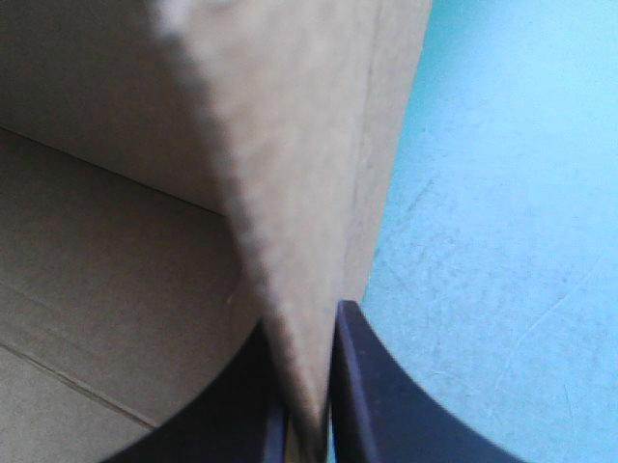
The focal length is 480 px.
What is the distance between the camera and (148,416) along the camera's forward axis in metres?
0.20

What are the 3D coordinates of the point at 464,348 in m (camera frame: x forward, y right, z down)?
(0.211, 0.069, 0.062)

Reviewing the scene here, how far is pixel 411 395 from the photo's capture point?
0.08m

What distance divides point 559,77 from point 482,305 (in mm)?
171

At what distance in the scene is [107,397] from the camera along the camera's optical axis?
0.663 feet

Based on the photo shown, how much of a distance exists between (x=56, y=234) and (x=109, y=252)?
0.03 metres

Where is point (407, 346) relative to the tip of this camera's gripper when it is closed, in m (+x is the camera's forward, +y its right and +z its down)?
(0.089, 0.043, 0.029)

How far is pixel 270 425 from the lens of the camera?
0.222 feet

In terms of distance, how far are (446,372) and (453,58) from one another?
20.4cm

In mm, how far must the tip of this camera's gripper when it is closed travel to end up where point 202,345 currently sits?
106

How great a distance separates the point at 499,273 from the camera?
9.11 inches

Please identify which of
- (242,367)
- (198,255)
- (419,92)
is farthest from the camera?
(419,92)

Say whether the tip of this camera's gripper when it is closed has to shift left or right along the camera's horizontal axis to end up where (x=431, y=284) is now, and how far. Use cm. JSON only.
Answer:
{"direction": "right", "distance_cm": 5.8}

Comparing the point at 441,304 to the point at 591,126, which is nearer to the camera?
the point at 441,304

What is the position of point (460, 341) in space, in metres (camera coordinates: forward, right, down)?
(0.213, 0.068, 0.059)

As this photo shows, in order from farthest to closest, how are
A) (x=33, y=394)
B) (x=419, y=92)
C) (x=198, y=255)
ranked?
(x=419, y=92), (x=198, y=255), (x=33, y=394)

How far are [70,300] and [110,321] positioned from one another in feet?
0.08

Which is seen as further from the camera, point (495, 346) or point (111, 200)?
point (111, 200)

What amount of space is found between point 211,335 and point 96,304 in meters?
0.06

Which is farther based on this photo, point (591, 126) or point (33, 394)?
point (591, 126)

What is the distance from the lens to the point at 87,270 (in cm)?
23.9

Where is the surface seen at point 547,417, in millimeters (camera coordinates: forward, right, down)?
(196, 98, 85)

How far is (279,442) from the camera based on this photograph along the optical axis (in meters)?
0.06

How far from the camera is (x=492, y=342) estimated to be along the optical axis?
213 mm

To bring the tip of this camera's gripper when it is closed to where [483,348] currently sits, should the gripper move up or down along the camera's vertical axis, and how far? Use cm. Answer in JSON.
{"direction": "down", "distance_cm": 2.9}

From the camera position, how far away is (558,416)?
0.643 feet

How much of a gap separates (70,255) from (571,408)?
9.48 inches
